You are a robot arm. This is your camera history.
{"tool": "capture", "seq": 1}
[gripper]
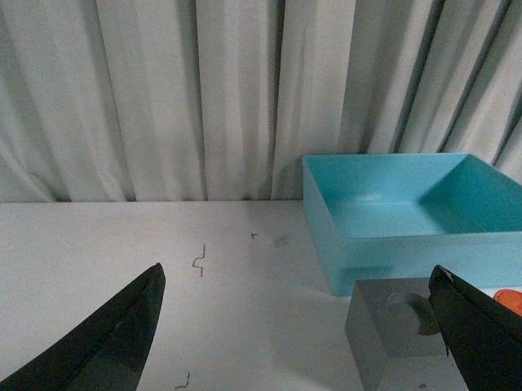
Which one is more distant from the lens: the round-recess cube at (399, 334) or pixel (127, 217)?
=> pixel (127, 217)
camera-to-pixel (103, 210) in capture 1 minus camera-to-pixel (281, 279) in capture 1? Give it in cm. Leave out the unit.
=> 14.2
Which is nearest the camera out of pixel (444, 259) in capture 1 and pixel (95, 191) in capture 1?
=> pixel (444, 259) in capture 1
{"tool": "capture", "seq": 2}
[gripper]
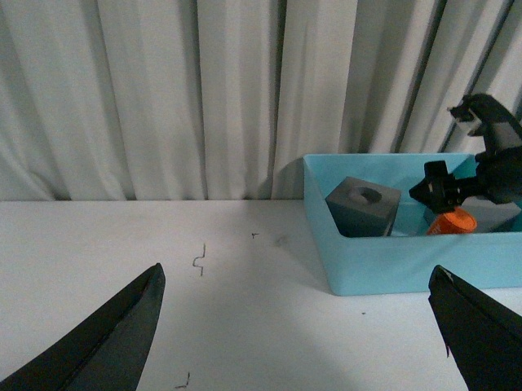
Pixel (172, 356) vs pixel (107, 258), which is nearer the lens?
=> pixel (172, 356)
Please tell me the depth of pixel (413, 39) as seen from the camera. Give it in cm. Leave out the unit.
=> 47.8
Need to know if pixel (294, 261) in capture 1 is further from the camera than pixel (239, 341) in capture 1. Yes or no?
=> Yes
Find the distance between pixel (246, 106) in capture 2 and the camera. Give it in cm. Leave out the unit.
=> 52.0
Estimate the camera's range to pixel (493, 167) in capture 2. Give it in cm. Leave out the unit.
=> 33.8
